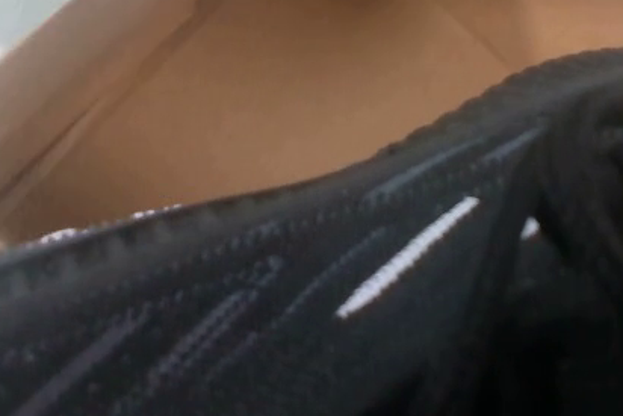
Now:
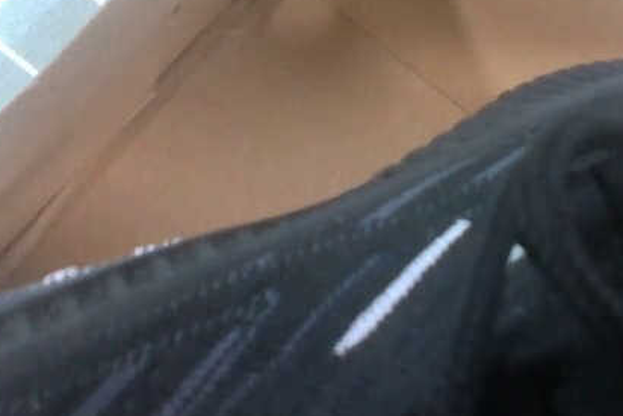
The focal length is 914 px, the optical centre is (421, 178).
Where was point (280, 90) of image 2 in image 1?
[319, 18]
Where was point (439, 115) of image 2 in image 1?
[474, 58]
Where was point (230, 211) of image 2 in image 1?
[263, 136]
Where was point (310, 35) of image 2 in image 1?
out of view
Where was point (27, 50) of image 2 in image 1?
out of view
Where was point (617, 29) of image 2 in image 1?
out of view
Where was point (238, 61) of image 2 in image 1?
out of view
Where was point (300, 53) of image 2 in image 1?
out of view
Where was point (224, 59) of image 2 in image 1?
out of view
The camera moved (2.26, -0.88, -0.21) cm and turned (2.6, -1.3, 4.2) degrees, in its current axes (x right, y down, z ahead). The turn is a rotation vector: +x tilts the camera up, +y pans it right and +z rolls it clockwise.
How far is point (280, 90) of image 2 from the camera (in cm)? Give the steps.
Match in image 1: (319, 18)
Lens distortion: small
Corrected for the turn = (319, 18) rotated by (-2.6, 1.3, -4.2) degrees = (331, 68)
Parallax in x = 331 - 280 = 51 px
Pixels from centre = 331 - 421 = -90 px
Depth = (focal length * move right - pixels from centre * move ahead) / parallax = (914 * 2.26 - (-90) * (-0.21)) / 51 = (2065.64 - 18.9) / 51 = 2046.74 / 51 = 40.1 cm
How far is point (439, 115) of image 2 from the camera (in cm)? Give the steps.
Match in image 1: (474, 58)
Lens distortion: small
Corrected for the turn = (474, 58) rotated by (-2.6, 1.3, -4.2) degrees = (487, 95)
Parallax in x = 487 - 439 = 48 px
Pixels from centre = 487 - 421 = 66 px
Depth = (focal length * move right - pixels from centre * move ahead) / parallax = (914 * 2.26 - 66 * (-0.21)) / 48 = (2065.64 - (-13.86)) / 48 = 2079.5 / 48 = 43.3 cm
